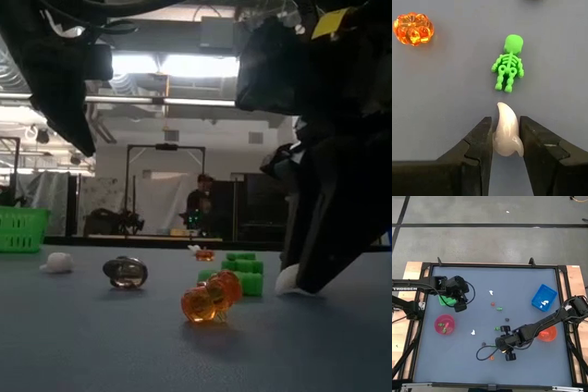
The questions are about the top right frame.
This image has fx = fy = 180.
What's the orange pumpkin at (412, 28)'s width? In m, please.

0.023 m or so.

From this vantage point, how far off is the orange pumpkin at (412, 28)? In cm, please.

Maybe 10.5 cm.

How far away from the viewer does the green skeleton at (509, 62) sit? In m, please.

It's about 0.106 m away.

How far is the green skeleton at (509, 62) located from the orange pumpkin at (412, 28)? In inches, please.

Around 2.4 in, point to point.

